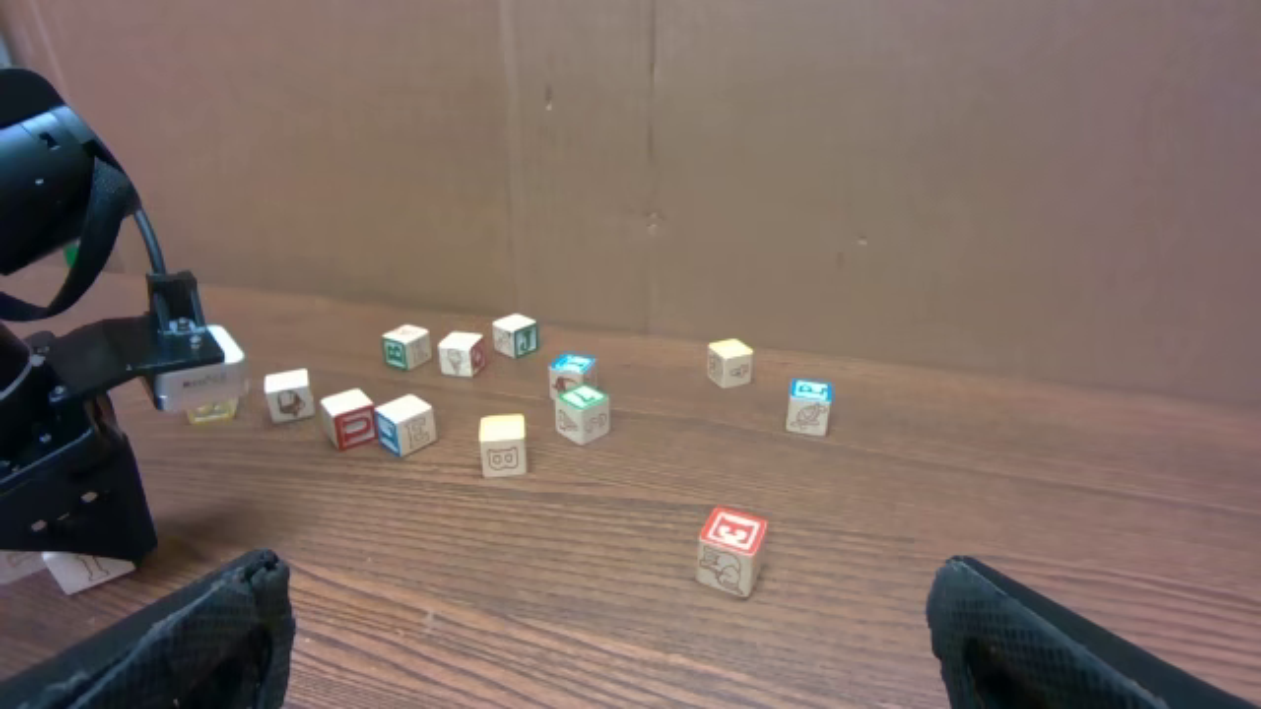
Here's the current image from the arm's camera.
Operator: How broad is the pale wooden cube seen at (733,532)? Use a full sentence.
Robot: The span of the pale wooden cube seen at (733,532) from edge to edge is 1.2 inches.
